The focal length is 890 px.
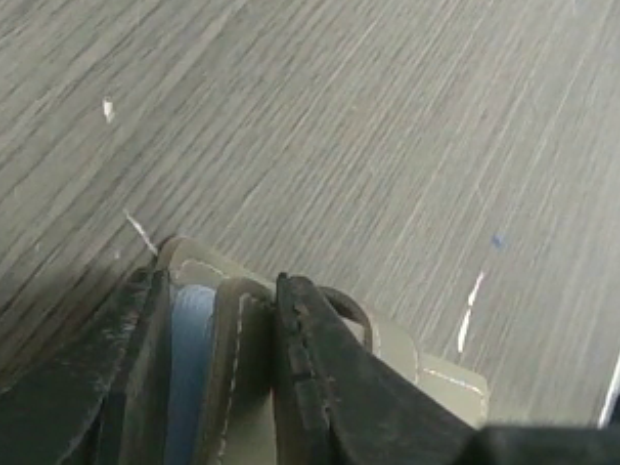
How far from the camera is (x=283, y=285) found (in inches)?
5.37

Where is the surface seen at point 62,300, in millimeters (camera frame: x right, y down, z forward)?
(-39, 11, 137)

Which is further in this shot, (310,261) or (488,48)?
(488,48)

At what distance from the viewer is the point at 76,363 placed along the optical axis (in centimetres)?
9.9

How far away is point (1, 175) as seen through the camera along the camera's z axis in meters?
0.125

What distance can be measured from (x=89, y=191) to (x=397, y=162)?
0.357 feet

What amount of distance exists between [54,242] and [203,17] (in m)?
0.053

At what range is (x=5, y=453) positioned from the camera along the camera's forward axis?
7.2 cm

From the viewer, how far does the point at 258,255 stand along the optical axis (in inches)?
7.15

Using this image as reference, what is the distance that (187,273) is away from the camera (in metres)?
0.160

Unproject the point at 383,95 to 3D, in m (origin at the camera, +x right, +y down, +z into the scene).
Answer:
(0.018, -0.034, 0.223)

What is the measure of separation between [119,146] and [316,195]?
0.063 metres

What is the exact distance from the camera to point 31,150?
12.9 centimetres

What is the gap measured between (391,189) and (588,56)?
0.177 m

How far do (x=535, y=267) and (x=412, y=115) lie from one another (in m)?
0.115

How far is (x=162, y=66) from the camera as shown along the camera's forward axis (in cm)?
15.2

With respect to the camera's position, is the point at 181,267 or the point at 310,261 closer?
the point at 181,267

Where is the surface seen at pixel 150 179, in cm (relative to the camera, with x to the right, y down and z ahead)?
(-2.8, -0.9, 15.2)

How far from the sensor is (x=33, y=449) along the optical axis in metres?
0.074

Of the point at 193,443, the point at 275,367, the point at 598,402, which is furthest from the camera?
the point at 598,402

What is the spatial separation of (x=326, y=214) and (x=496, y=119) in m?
0.107

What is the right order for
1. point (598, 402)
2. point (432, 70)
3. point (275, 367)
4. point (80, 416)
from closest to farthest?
point (80, 416)
point (275, 367)
point (432, 70)
point (598, 402)

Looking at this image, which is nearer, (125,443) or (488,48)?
(125,443)
